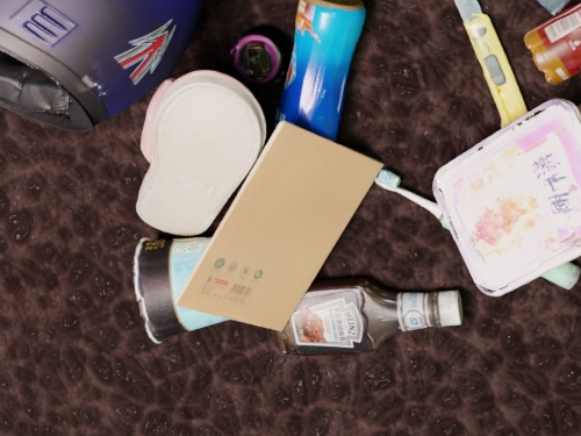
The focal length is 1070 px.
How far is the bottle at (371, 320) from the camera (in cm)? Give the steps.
Edges: (279, 333), (462, 321)
True size ≈ 19.2 cm
Apparent size = √((462 − 279)² + (333 − 321)²) = 183 px
Depth = focal length × true size ÷ apparent size = 1070 × 19.2 ÷ 183 = 112.3 cm
